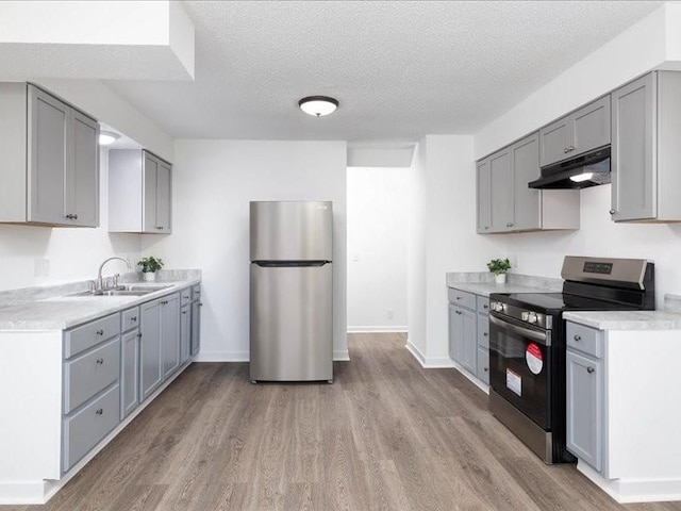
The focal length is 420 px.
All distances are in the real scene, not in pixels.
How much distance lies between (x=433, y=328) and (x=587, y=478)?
85.8 inches

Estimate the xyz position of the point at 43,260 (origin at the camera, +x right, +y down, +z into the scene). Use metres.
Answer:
(-2.05, 0.03, 2.87)

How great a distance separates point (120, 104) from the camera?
3.23 meters

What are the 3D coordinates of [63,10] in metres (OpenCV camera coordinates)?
(-1.26, -1.11, 1.89)

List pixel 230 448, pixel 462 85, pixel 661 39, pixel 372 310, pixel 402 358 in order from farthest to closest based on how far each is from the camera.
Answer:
pixel 372 310
pixel 402 358
pixel 462 85
pixel 230 448
pixel 661 39

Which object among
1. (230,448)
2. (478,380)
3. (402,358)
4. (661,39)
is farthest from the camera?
(402,358)

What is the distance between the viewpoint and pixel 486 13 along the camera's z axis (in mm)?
2102

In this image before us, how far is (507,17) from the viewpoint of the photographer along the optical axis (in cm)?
215

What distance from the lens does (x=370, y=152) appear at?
195 inches

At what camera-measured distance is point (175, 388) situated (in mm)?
3678

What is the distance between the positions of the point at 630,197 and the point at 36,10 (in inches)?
121

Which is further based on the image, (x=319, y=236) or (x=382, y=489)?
(x=319, y=236)

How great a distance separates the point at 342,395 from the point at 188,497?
1652 mm

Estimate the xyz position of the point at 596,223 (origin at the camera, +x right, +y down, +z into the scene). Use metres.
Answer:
(1.83, -0.23, 2.96)

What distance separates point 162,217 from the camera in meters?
4.17

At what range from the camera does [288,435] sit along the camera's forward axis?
9.00 ft

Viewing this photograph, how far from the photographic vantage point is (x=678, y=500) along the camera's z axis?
2.04 m

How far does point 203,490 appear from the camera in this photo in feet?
6.97

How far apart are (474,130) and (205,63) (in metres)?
2.70

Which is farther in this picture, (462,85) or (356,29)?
(462,85)

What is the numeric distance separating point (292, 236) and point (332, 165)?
1186 millimetres

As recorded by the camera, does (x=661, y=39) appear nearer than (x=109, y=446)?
Yes

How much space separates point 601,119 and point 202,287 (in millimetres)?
3833
